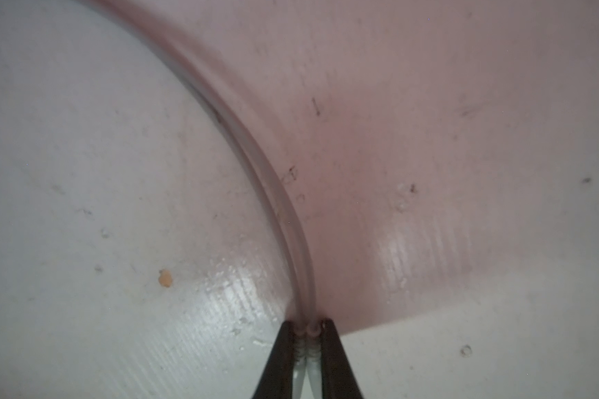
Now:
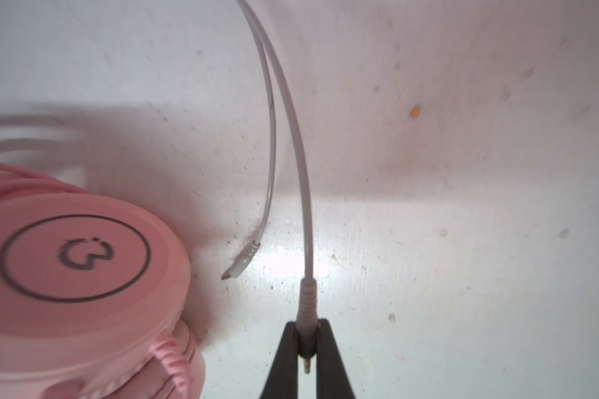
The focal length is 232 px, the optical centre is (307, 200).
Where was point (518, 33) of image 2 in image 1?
[241, 129]
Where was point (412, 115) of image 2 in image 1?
[164, 283]
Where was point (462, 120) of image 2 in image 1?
[234, 266]
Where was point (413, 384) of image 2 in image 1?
out of view
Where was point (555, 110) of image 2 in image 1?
[362, 209]
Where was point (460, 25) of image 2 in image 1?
[148, 152]
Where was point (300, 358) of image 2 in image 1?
on the gripper
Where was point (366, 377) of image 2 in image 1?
out of view
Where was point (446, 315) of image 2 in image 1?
out of view
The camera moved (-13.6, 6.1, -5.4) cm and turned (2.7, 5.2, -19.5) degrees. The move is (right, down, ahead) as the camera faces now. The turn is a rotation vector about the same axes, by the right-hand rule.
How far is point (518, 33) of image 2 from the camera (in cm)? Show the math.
In image 1: (241, 129)
Lens distortion: small, but non-square pixels can throw off triangulation
Estimated depth ≈ 12.7 cm
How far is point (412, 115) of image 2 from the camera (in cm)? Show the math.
In image 1: (164, 283)
Lens distortion: small
With the camera's turn undone = (164, 283) rotated by (-2.7, -5.2, 19.5) degrees = (107, 240)
Disparity in x = 107 − 412 = -305 px
Pixels from centre = 107 − 307 = -200 px
Depth = (focal length × move right − pixels from centre × move ahead) / disparity = (232 × (-13.6) − (-200) × (-5.4)) / (-305) = (-3155.2 − 1080) / (-305) = -4235.2 / (-305) = 13.9 cm
